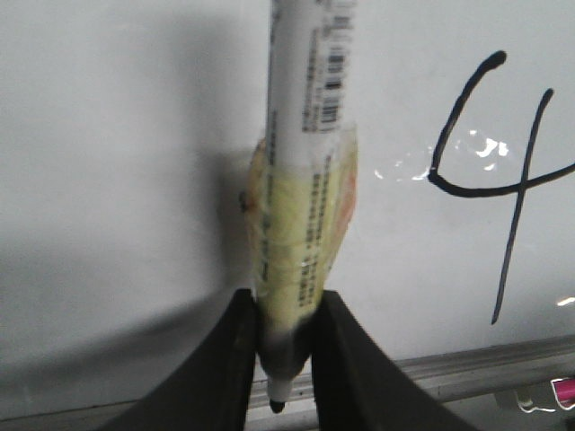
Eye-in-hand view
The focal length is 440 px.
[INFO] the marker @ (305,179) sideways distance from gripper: Right 0.4 centimeters
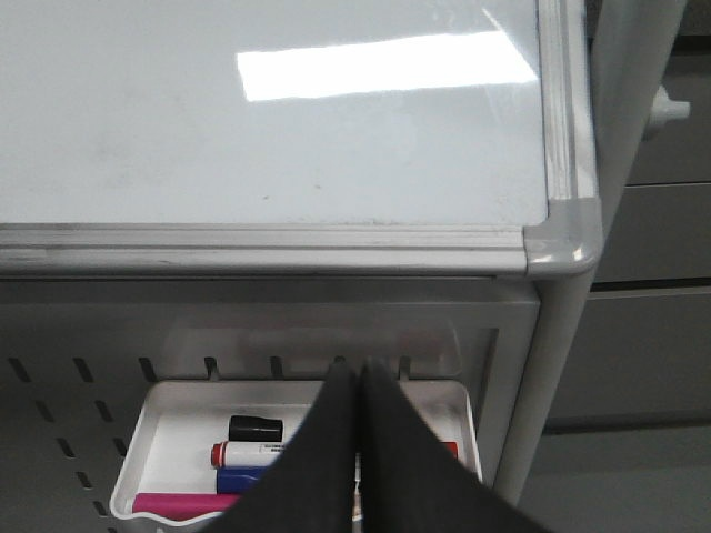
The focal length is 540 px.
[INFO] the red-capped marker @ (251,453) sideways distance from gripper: Left 6.3 centimeters
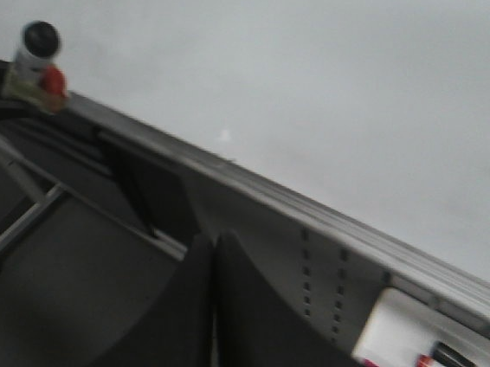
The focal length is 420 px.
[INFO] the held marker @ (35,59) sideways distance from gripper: Left 8.1 centimeters
